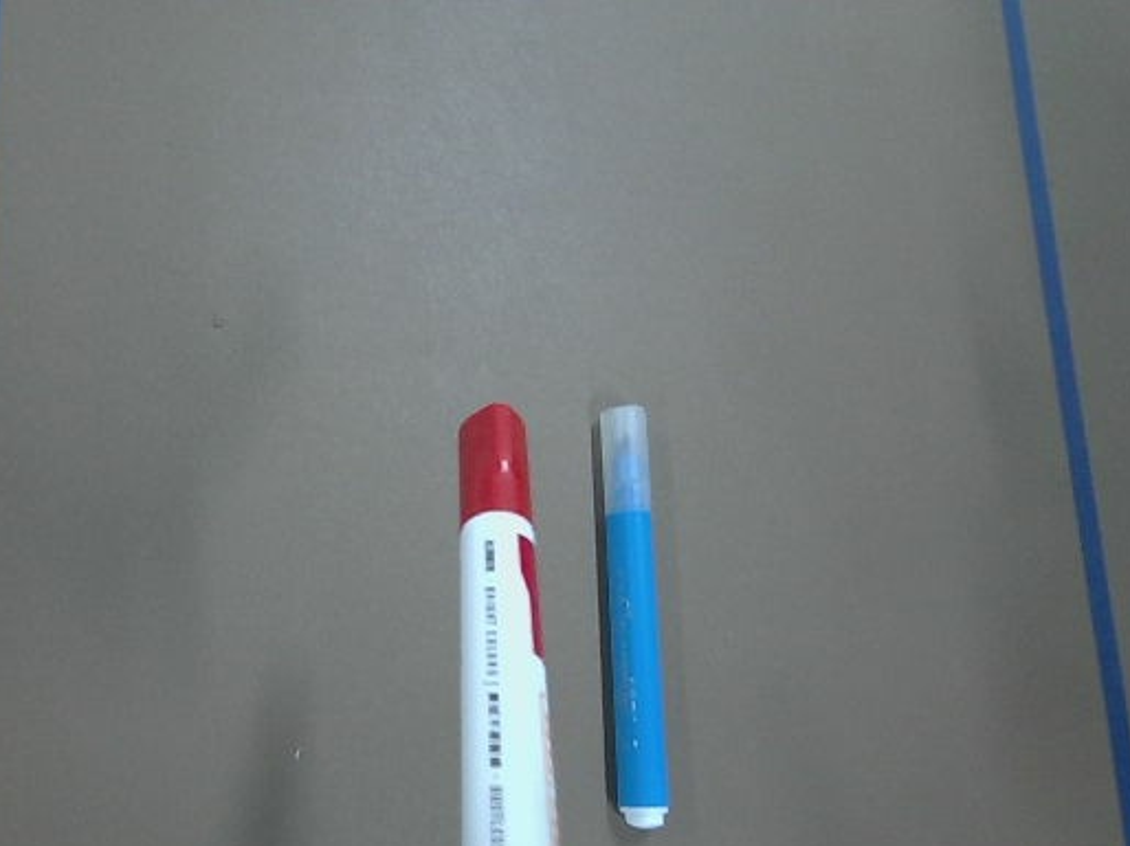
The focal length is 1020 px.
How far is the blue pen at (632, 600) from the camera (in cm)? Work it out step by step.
Real size ≈ 13.3 cm
Endpoints: (621, 408), (645, 826)
Apparent size = sqrt((645 - 621)^2 + (826 - 408)^2) = 419 px
Distance = focal length * real size / apparent size = 1020 * 13.3 / 419 = 32.4 cm
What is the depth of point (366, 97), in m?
0.349
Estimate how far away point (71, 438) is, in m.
0.303
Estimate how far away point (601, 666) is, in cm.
32.9
